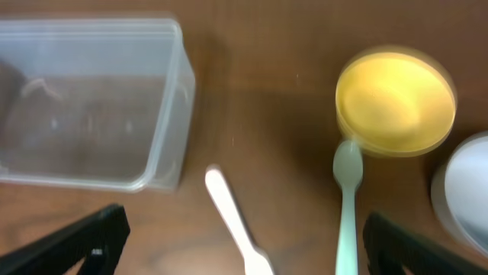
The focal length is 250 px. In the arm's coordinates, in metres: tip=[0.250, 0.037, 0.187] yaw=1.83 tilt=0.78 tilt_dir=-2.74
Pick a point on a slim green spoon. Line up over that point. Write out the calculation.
Slim green spoon: pixel (347, 199)
Going straight down, the gripper lands at: (265, 225)
Gap right in the picture ≈ 0.091 m
Gap up in the picture ≈ 0.028 m
Picture right, in the arm's axes = (cos(yaw), sin(yaw)) = (cos(1.83), sin(1.83)) = (-0.256, 0.967)
Picture up, in the arm's axes = (-sin(yaw), cos(yaw)) = (-0.967, -0.256)
Move = gap right · picture right + gap up · picture up = 0.091 · (-0.256, 0.967) + 0.028 · (-0.967, -0.256) = (-0.050, 0.081) m
Goal = tip + move = (0.250, 0.037) + (-0.050, 0.081) = (0.200, 0.118) m
Length of the move = √((-0.050)² + 0.081²) = 0.095 m
Lined up to begin with (within 0.02 m)? 0.095 ≥ 0.02, so no
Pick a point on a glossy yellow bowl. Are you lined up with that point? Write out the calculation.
Glossy yellow bowl: pixel (395, 101)
Going straight down, the gripper lands at: (265, 225)
Gap right in the picture ≈ 0.167 m
Gap up in the picture ≈ 0.148 m
Picture right, in the arm's axes = (cos(yaw), sin(yaw)) = (cos(1.83), sin(1.83)) = (-0.256, 0.967)
Picture up, in the arm's axes = (-sin(yaw), cos(yaw)) = (-0.967, -0.256)
Move = gap right · picture right + gap up · picture up = 0.167 · (-0.256, 0.967) + 0.148 · (-0.967, -0.256) = (-0.186, 0.124) m
Goal = tip + move = (0.250, 0.037) + (-0.186, 0.124) = (0.064, 0.161) m
Length of the move = √((-0.186)² + 0.124²) = 0.224 m
Lined up (within 0.02 m)? 0.224 ≥ 0.02, so no
